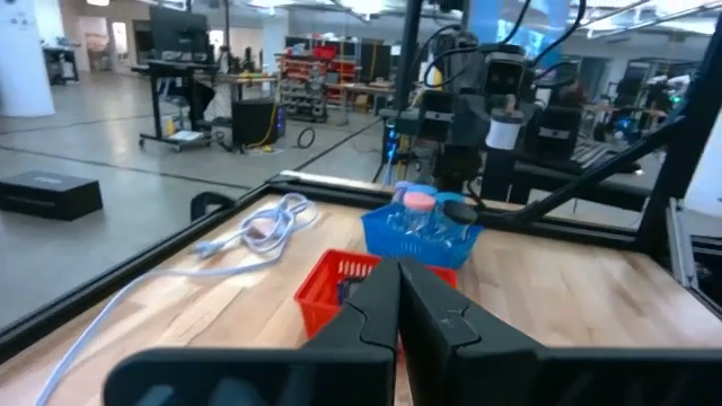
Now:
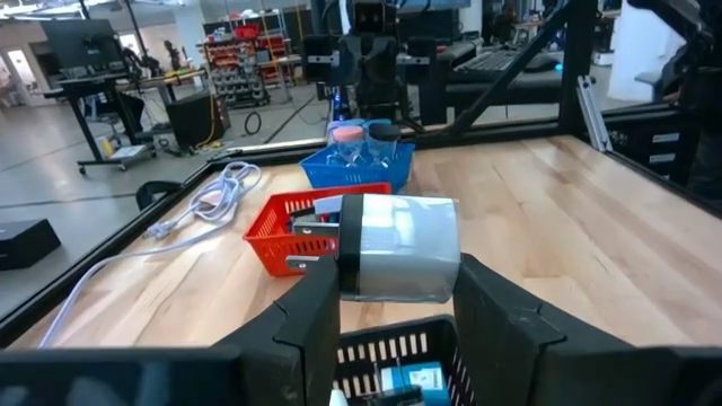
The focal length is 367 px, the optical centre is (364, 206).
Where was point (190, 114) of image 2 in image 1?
[251, 115]
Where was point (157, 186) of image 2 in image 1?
[213, 198]
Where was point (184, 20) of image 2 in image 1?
[270, 29]
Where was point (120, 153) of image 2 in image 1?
[178, 135]
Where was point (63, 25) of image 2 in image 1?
[167, 12]
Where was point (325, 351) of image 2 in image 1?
on the gripper
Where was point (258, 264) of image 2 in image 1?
[298, 320]
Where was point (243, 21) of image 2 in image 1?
[322, 42]
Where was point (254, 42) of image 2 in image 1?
[328, 63]
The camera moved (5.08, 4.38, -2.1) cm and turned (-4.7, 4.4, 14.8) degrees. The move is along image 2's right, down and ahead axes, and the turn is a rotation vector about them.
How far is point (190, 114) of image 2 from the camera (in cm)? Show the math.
Match in image 1: (251, 115)
Lens distortion: small
Without the rotation = (251, 115) rotated by (4.7, -4.4, -14.8) degrees = (192, 117)
Parallax in y = 117 − 114 = 3 px, too small to triangulate
Depth by eye ≈ 413.9 cm
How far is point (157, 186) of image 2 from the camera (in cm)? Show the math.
Match in image 1: (213, 198)
Lens distortion: small
Without the rotation = (213, 198) rotated by (4.7, -4.4, -14.8) degrees = (178, 211)
Parallax in y = 211 − 186 = 25 px
Pixels from centre = 211 − 206 = 5 px
Depth = (focal length × move down − pixels from centre × move ahead) / parallax = (367 × 4.38 − 5 × (-2.1)) / 25 = (1607.46 − (-10.5)) / 25 = 1617.96 / 25 = 64.7 cm
